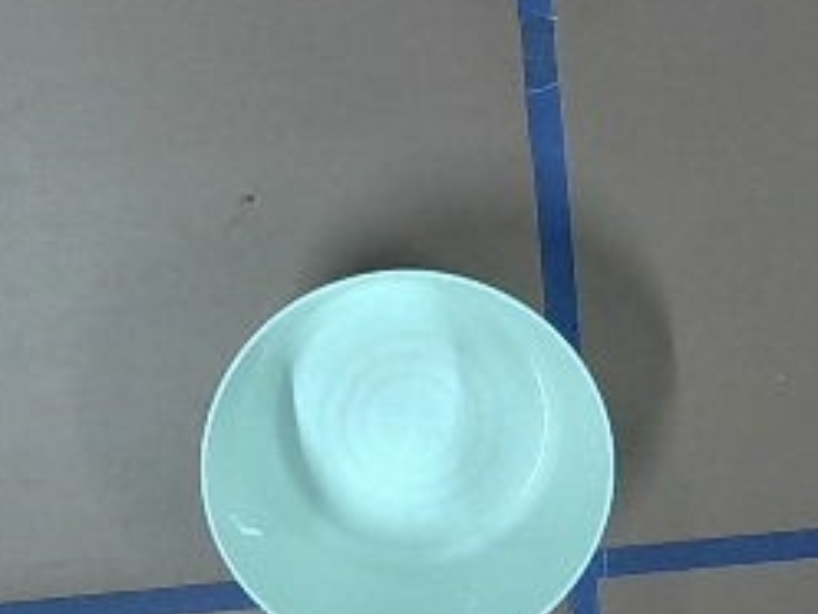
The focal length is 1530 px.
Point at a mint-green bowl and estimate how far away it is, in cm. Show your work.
Pixel: (407, 463)
Edges: (199, 467), (615, 467)
Apparent size = 615 − 199 = 416 px
Real size ≈ 12.1 cm
Depth = focal length × real size ÷ apparent size = 1530 × 12.1 ÷ 416 = 44.5 cm
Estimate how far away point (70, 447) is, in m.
0.483
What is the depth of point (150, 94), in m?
0.464
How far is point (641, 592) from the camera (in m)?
0.494
